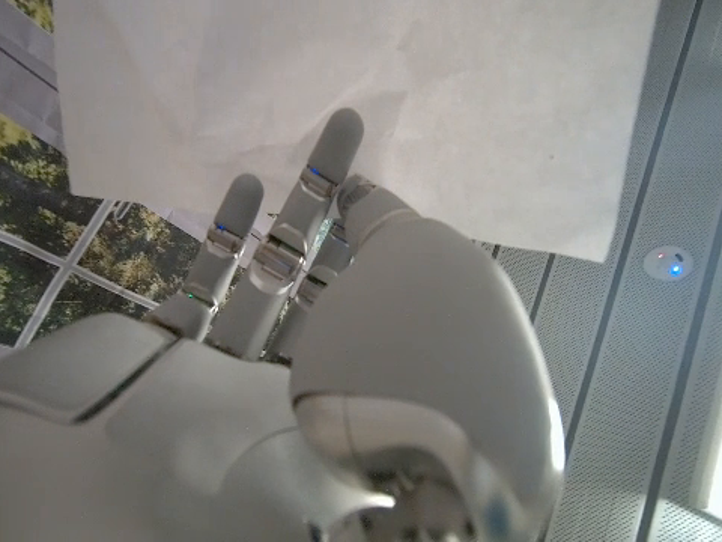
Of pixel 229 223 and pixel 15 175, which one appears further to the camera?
pixel 15 175

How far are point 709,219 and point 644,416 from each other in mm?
621

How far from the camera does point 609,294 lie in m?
1.234

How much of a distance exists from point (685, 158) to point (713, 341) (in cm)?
58.0

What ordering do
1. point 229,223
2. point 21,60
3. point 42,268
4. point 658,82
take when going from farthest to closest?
1. point 658,82
2. point 42,268
3. point 21,60
4. point 229,223

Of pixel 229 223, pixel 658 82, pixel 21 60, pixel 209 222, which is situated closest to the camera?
pixel 229 223

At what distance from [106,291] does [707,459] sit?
1.504m

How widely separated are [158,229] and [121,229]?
4.9 centimetres

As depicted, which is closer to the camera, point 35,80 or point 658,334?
point 35,80

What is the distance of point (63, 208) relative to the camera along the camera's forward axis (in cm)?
40.0

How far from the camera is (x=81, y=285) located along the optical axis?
429 millimetres

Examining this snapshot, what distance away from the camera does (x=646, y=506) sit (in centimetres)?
101.8

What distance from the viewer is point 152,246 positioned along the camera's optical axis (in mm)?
480

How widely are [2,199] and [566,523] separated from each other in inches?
58.57

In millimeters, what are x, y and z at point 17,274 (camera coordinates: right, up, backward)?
(-435, -4, -381)

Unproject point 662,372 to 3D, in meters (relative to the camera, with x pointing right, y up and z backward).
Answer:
(0.912, -0.290, -1.111)

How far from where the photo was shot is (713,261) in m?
1.152

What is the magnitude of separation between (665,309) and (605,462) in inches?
19.15

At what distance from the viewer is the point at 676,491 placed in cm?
101.0

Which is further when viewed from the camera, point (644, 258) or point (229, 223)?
point (644, 258)

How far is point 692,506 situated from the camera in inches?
38.92

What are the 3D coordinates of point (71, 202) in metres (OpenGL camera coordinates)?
(-0.380, 0.083, -0.405)

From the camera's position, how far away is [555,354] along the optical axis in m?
1.237
